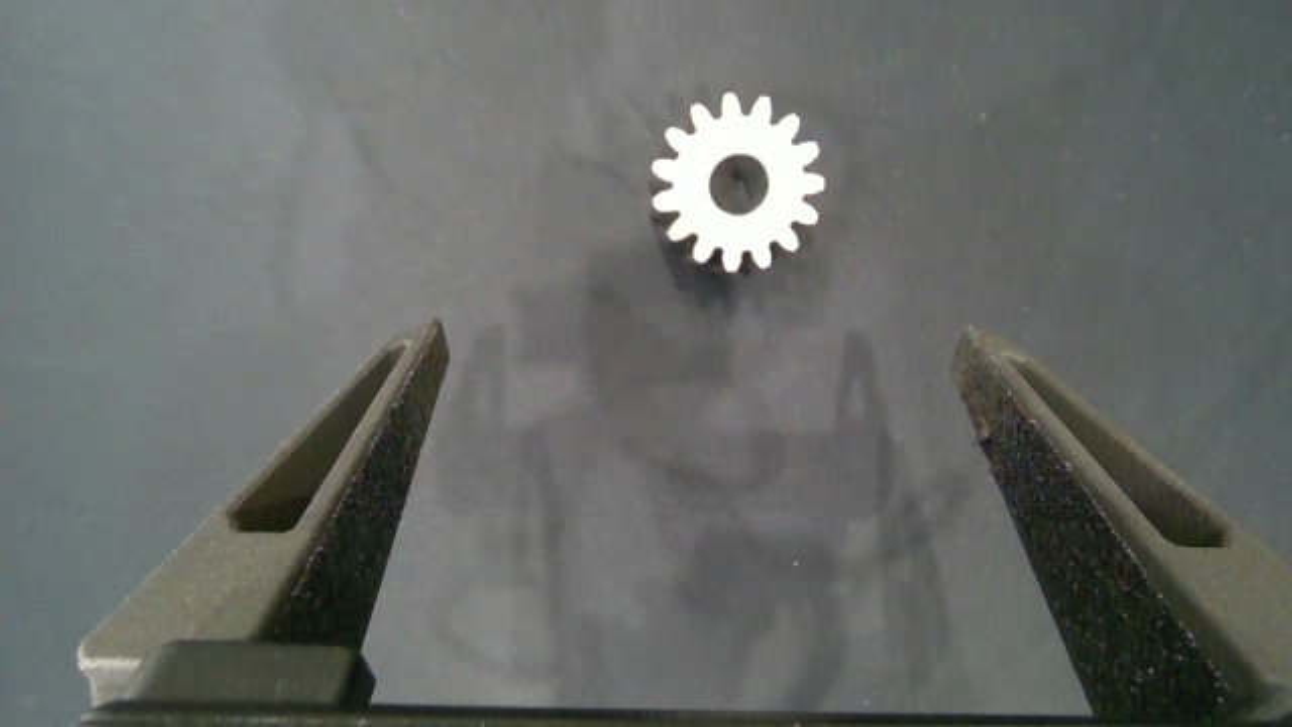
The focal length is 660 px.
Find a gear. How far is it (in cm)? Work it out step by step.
Location: (741, 150)
Opposite edges: (694, 242), (785, 115)
Span in the image = √((785 - 694)² + (242 - 115)²) = 156 px
True span ≈ 3.7 cm
Distance = focal length · true span / span in the image = 660 · 3.7 / 156 = 15.7 cm
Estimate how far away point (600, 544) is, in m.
0.195
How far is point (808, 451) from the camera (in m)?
0.194
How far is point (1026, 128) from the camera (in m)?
0.184
